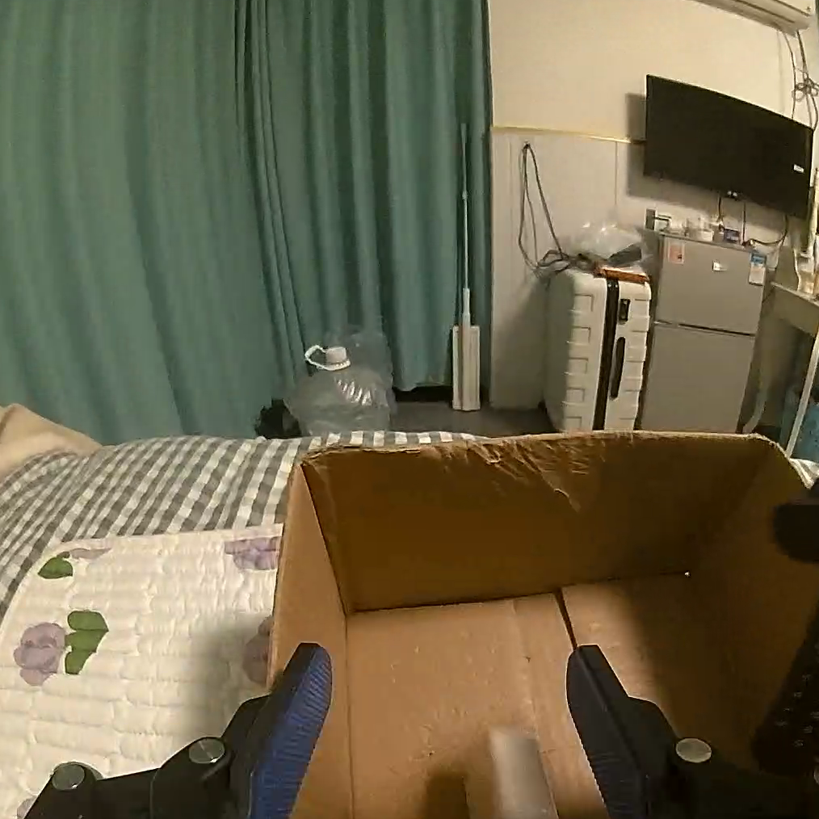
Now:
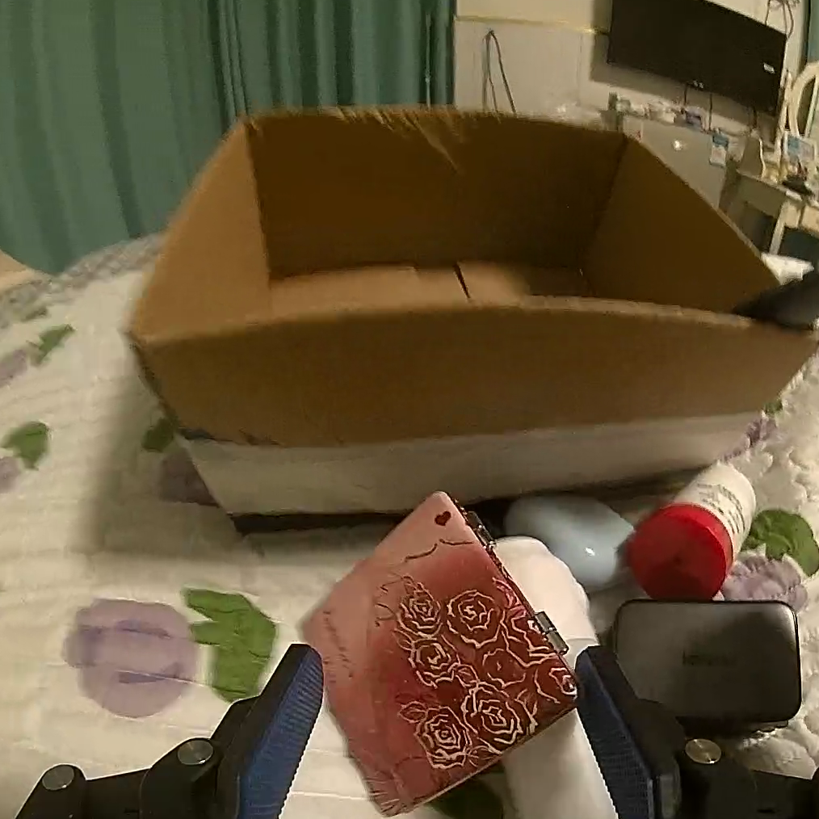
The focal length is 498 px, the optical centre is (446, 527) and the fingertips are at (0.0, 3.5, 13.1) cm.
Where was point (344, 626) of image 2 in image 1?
out of view
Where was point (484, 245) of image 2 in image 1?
[589, 567]
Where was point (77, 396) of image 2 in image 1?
[131, 744]
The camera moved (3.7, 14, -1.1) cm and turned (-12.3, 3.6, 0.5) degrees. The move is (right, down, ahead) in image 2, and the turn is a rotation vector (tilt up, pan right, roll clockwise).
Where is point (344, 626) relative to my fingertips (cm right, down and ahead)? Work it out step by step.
Same point in image 1: out of view, so can't triangulate
Depth ≈ 14.4 cm
Right of the camera = (x - centre x) · depth / focal length = (344 - 446) · 14.4 / 498 = -2.9 cm
Down from the camera = (y - centre y) · depth / focal length = (626 - 527) · 14.4 / 498 = 2.9 cm
From the fingertips = (right, down, depth) - fingertips = (-2.9, 2.9, 14.4) - (0.0, 3.5, 13.1) = (-2.9, -0.6, 1.3) cm
Between the fingers? maybe
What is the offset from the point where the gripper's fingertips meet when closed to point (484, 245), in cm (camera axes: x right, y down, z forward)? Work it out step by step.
Same point in image 1: (589, 567)
Lens distortion: too large to triangulate
Depth ≈ 27.0 cm
Right of the camera ≈ 2.3 cm
Down from the camera ≈ -17.4 cm
From the fingertips = (right, down, depth) - fingertips = (2.3, -17.4, 27.0) - (0.0, 3.5, 13.1) = (2.3, -20.9, 13.9) cm
Between the fingers? no
